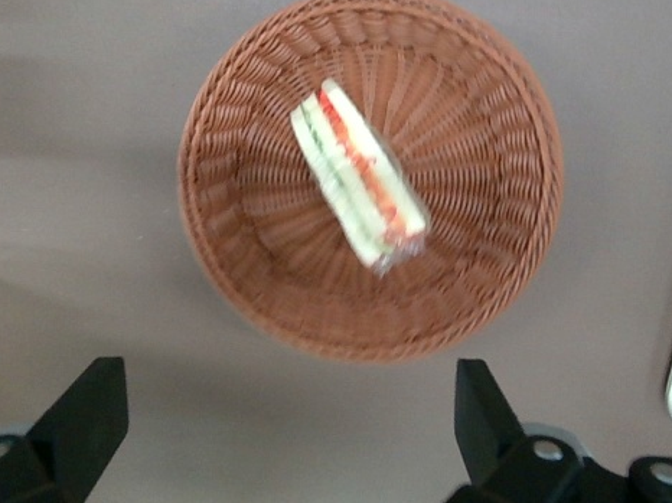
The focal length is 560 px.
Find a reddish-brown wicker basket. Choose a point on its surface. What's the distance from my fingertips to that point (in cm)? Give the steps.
Where the fingertips would meet: pixel (295, 366), depth: about 16.3 cm
Reddish-brown wicker basket: pixel (453, 97), depth: about 45.2 cm
Ahead = object depth - fingertip depth = 45.2 - 16.3 = 28.9 cm
Right of the fingertips: about 10.6 cm
Down from the fingertips: about -12.5 cm
Total distance = sqrt(ahead^2 + right^2 + down^2) = sqrt(28.9^2 + 10.6^2 + (-12.5)^2) = 33.2 cm
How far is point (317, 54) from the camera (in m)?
0.449
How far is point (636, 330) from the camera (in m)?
0.504
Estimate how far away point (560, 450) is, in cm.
10.2
